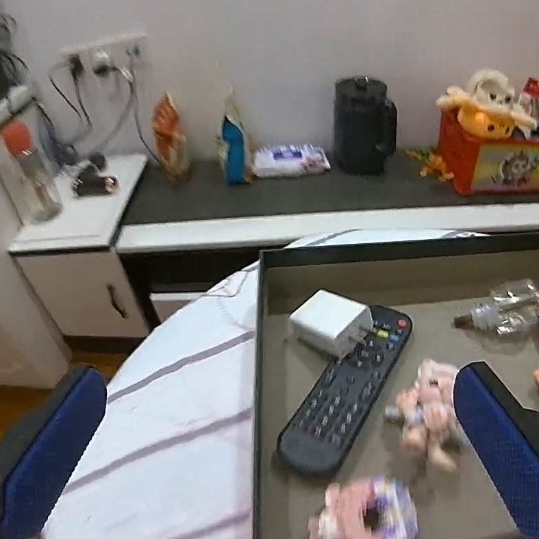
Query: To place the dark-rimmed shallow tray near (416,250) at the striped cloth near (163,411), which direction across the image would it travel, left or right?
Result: Left.
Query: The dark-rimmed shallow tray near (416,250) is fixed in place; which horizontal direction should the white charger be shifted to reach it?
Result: Right.
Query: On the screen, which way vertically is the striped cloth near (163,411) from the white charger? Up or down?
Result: Down.
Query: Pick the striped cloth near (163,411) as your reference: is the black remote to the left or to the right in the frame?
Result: Right.
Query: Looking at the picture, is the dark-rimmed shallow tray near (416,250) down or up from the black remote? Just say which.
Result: Up.
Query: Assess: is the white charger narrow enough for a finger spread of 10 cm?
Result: Yes.
